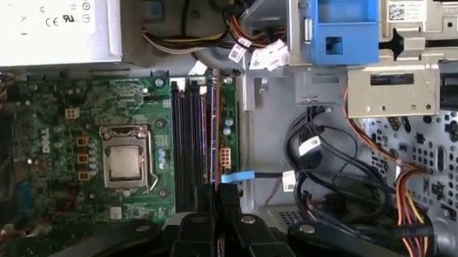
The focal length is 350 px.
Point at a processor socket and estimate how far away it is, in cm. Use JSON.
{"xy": [125, 143], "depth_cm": 36.0}
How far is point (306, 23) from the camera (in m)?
0.212
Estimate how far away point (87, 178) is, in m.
0.360
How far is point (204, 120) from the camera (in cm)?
35.2
